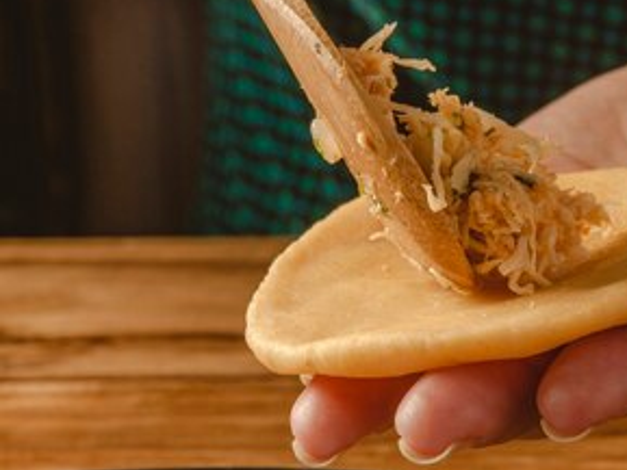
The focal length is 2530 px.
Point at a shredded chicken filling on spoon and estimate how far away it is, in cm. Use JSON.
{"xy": [480, 176], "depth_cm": 55.2}
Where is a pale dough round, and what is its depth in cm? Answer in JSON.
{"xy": [448, 328], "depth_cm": 52.8}
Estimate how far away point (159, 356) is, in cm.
68.9
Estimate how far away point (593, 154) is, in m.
0.722
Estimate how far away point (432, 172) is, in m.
0.547
